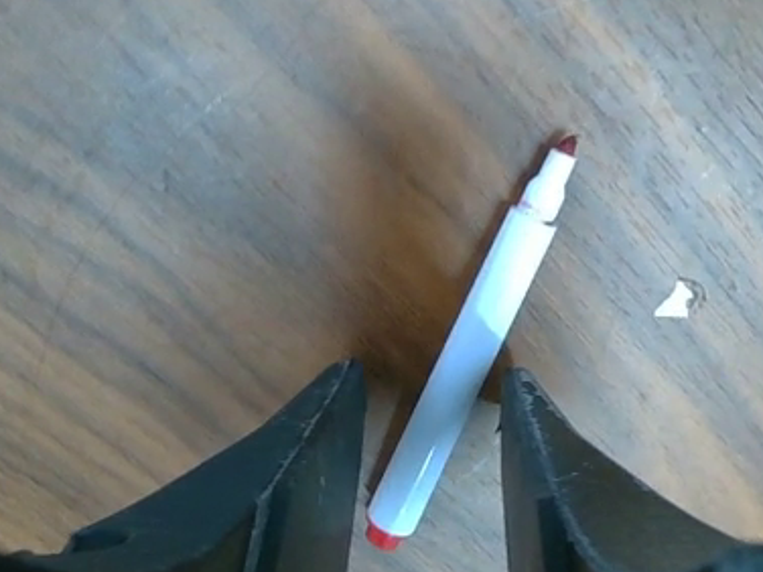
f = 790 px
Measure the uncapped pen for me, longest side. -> At full length, the uncapped pen measures close to 3.5 inches.
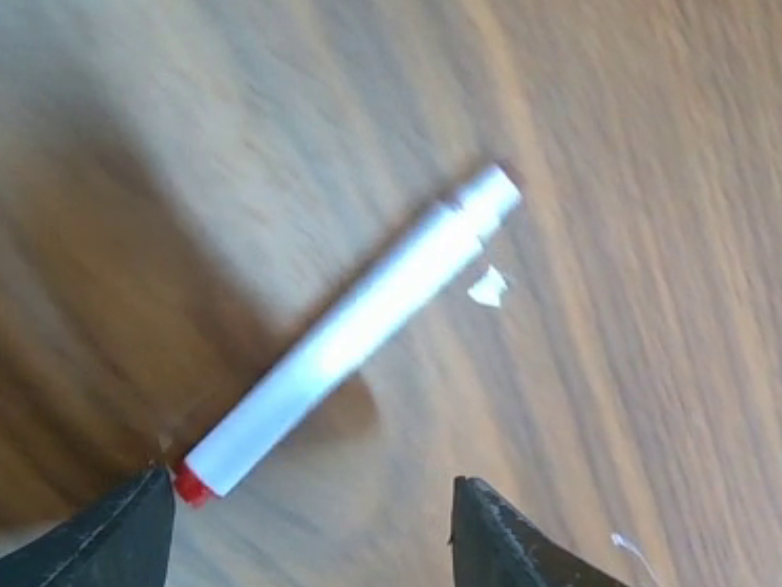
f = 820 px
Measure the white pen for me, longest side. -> At full length, the white pen measures close to 3.4 inches.
